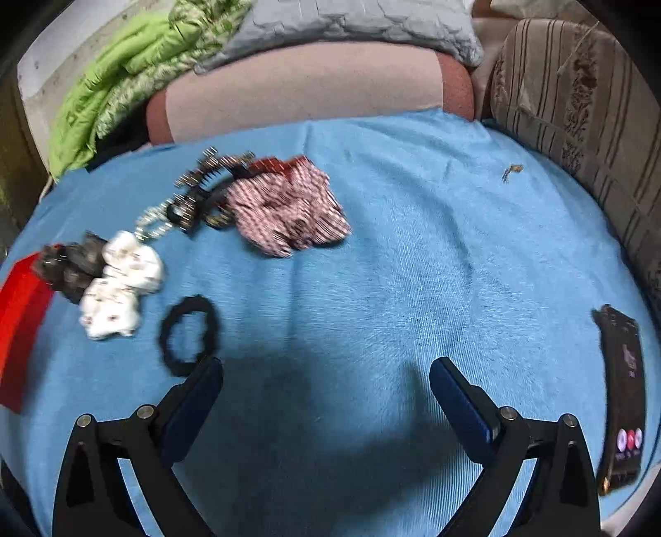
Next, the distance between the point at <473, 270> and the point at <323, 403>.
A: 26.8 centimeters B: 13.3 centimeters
B: 13.3 centimeters
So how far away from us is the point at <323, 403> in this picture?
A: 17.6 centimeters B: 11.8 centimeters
B: 11.8 centimeters
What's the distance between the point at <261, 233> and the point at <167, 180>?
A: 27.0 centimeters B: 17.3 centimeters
A: 27.0 centimeters
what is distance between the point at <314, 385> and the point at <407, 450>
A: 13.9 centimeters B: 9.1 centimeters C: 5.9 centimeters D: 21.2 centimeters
C: 5.9 centimeters
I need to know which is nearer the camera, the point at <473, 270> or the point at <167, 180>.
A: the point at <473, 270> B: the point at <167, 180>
A: the point at <473, 270>
